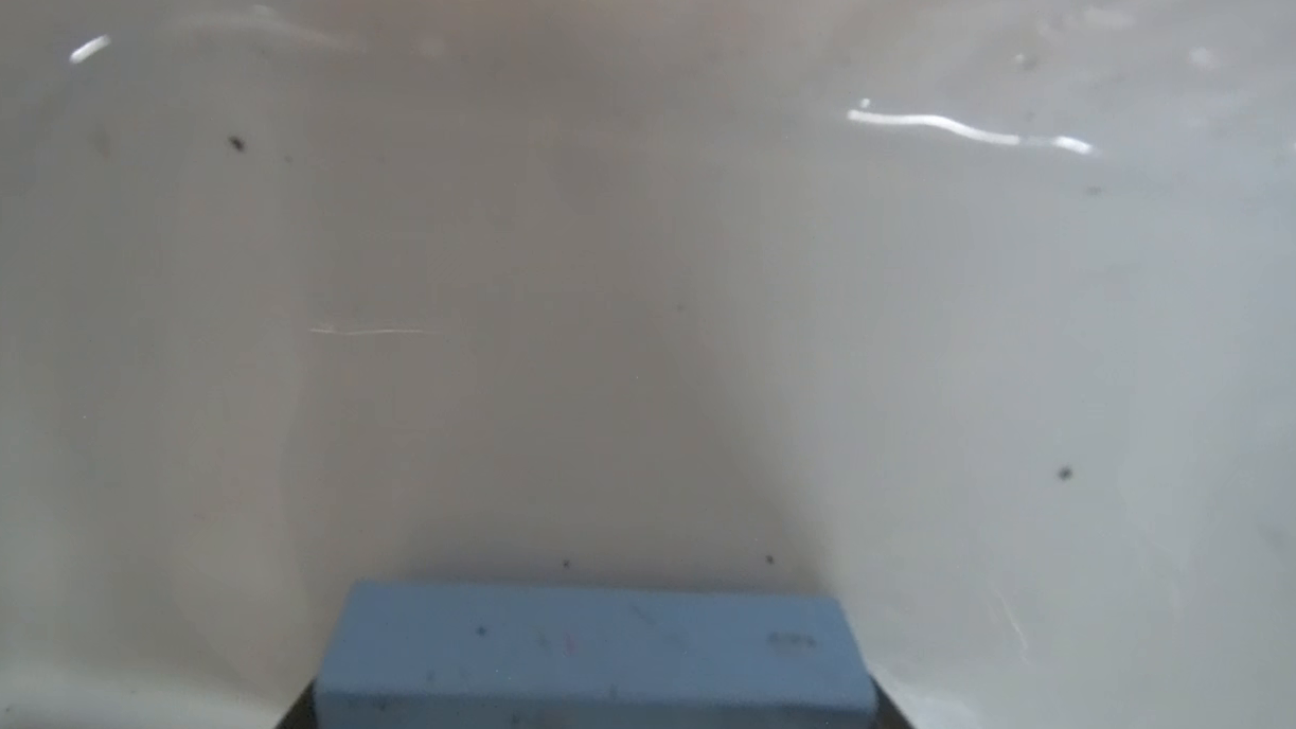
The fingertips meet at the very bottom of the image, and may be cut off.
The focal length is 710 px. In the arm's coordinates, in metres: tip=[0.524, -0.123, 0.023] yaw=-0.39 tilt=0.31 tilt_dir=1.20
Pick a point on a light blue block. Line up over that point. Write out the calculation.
Light blue block: pixel (535, 722)
Spot straight below the gripper: (590, 709)
Gap right in the picture ≈ -0.006 m
Gap up in the picture ≈ 0.012 m
Picture right, in the arm's axes = (cos(yaw), sin(yaw)) = (cos(-0.39), sin(-0.39)) = (0.925, -0.380)
Picture up, in the arm's axes = (-sin(yaw), cos(yaw)) = (0.380, 0.925)
Move = gap right × picture right + gap up × picture up = -0.006 × (0.925, -0.380) + 0.012 × (0.380, 0.925) = (-0.001, 0.013) m
New position = tip + move = (0.524, -0.123) + (-0.001, 0.013) = (0.523, -0.110) m
Length of the move = √((-0.001)² + 0.013²) = 0.013 m
Lined up before the move (within 0.02 m)? 0.013 < 0.02, so yes
